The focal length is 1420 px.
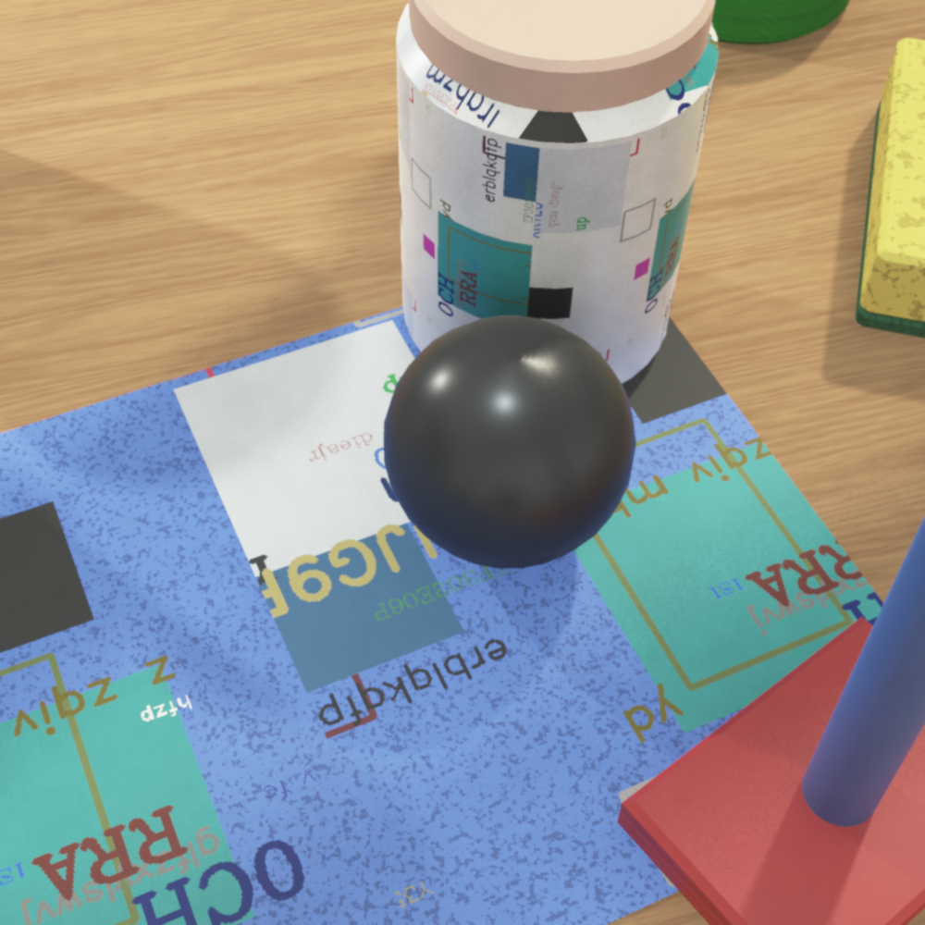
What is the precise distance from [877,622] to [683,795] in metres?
0.08

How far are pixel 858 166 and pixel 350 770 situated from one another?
0.937ft

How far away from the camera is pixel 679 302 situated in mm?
457

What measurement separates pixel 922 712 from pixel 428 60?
7.65 inches

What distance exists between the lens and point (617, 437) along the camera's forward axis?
35.7 cm

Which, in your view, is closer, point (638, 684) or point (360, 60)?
point (638, 684)

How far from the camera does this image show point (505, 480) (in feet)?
1.13

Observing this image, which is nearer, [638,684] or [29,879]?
[29,879]

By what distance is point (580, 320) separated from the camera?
39.5 cm

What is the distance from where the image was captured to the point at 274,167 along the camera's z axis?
0.49 meters

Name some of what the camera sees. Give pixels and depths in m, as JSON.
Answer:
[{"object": "ball", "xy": [509, 441], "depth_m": 0.344}]

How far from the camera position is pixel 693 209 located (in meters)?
0.48

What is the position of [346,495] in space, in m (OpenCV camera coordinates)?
(-0.033, 0.009, 0.407)

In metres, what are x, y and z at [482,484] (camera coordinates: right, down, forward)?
(0.005, 0.005, 0.347)

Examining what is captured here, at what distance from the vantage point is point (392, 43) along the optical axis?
1.768 feet

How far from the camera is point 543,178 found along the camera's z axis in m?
0.35

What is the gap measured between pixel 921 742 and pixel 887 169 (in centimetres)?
19.5

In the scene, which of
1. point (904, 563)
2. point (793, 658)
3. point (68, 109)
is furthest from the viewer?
point (68, 109)
